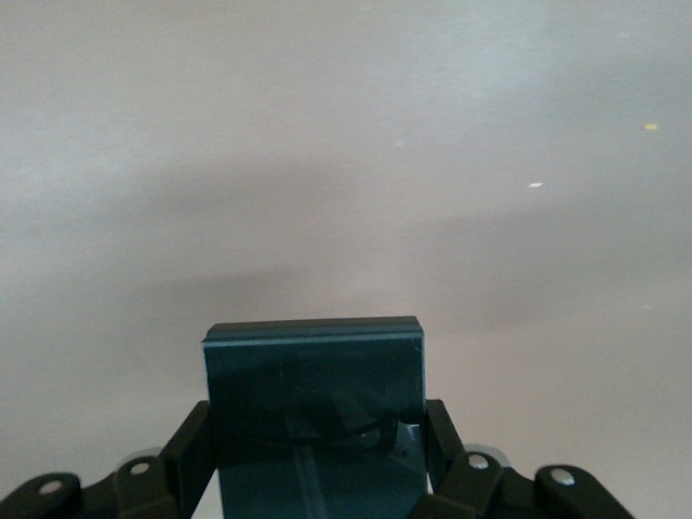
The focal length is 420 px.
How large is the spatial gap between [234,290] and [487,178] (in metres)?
0.192

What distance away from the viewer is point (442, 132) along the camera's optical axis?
0.895 feet

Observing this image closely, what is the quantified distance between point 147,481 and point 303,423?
0.156 feet

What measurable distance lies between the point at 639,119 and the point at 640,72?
29 millimetres

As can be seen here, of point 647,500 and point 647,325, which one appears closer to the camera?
point 647,325

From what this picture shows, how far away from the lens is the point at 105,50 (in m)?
0.249

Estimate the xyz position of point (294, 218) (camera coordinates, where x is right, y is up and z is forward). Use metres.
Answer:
(-0.037, 0.029, 0.285)

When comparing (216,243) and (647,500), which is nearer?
(216,243)

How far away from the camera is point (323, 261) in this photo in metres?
0.295

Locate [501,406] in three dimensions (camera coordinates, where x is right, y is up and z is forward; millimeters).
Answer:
(124, -117, 337)

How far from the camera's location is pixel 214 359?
133 millimetres

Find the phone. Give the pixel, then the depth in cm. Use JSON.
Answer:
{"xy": [314, 400], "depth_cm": 13.4}

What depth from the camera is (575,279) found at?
0.307m

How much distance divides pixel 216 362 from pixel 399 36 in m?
0.222

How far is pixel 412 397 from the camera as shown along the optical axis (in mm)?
134

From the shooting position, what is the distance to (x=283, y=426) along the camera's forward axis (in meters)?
0.135

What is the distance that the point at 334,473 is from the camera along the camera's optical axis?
138 mm

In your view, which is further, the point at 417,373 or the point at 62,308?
the point at 62,308
